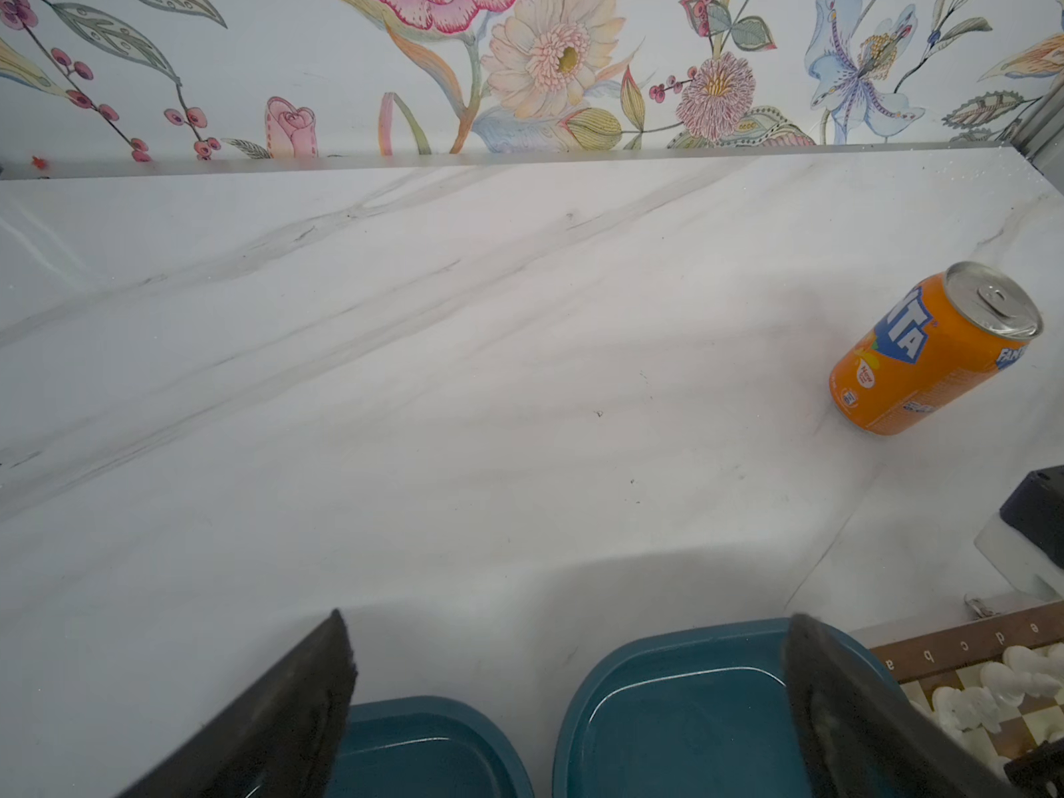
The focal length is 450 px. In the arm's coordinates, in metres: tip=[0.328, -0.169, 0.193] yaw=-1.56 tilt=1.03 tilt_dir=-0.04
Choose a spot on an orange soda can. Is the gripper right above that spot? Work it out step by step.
Orange soda can: at (958, 330)
Where the gripper would land: (533, 672)
Offset right in the image ≈ 0.235 m
Offset up in the image ≈ 0.153 m
Image right, in the arm's axes = (cos(yaw), sin(yaw)) = (cos(-1.56), sin(-1.56)) = (0.011, -1.000)
Image up, in the arm's axes = (-sin(yaw), cos(yaw)) = (1.000, 0.011)
Move = offset right × image right + offset up × image up = 0.235 × (0.011, -1.000) + 0.153 × (1.000, 0.011) = (0.156, -0.233) m
Goal = tip + move = (0.328, -0.169) + (0.156, -0.233) = (0.484, -0.402) m
Distance to move = √(0.156² + (-0.233)²) = 0.280 m
Lined up (within 0.02 m)? 0.280 ≥ 0.02, so no
